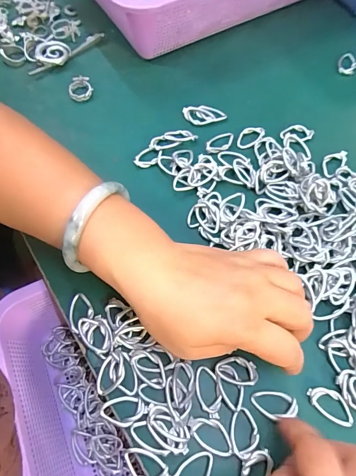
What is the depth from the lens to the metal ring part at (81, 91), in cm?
37.1
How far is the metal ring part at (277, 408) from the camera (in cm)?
24.4
